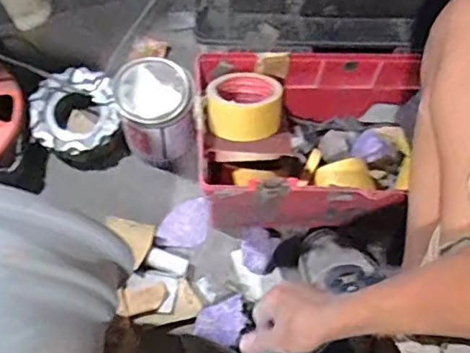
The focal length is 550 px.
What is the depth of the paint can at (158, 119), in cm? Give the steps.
Edge pixels: (153, 57), (153, 166)
True size ~ 15.2 cm
Size in the image = 166 - 57 = 109 px
Distance from the camera = focal length * true size / size in the image = 550 * 15.2 / 109 = 76.7 cm
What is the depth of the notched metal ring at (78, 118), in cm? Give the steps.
Edge pixels: (79, 67), (80, 169)
True size ~ 15.1 cm
Size in the image = sqrt((80 - 79)**2 + (169 - 67)**2) = 102 px
Distance from the camera = focal length * true size / size in the image = 550 * 15.1 / 102 = 81.4 cm
